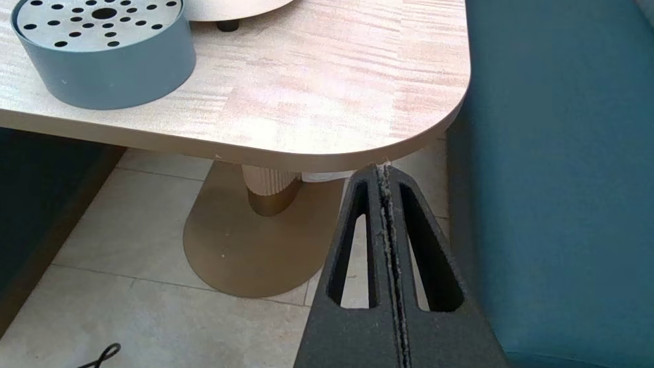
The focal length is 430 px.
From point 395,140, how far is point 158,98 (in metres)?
0.19

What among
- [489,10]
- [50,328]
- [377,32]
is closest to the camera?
[377,32]

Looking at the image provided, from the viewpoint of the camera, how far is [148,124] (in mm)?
327

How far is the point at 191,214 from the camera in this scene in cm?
114.3

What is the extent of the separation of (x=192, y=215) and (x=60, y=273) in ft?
1.07

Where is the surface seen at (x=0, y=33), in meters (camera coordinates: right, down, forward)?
(-0.298, -0.137, 0.402)

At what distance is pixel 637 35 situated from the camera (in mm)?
1042

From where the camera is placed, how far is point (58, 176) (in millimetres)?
983

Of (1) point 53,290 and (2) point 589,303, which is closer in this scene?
(2) point 589,303

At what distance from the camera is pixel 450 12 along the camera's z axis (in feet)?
1.51

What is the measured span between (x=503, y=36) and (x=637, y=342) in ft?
2.41

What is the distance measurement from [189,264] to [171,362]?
0.770 feet

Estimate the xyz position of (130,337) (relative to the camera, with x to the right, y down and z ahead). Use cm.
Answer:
(-42.6, 33.5, 92.7)

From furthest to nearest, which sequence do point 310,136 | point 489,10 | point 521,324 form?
point 489,10 → point 521,324 → point 310,136

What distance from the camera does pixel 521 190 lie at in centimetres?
70.0

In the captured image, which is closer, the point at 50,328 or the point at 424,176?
the point at 50,328

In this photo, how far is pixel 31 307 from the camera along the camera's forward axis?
963 millimetres

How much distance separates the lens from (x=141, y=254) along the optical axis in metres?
1.06

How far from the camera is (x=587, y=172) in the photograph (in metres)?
0.73

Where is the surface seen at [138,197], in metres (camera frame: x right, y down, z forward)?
(-0.509, 0.037, 1.171)

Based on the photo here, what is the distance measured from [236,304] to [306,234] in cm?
25.0

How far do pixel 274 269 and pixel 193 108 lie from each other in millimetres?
753

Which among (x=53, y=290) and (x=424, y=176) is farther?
(x=424, y=176)
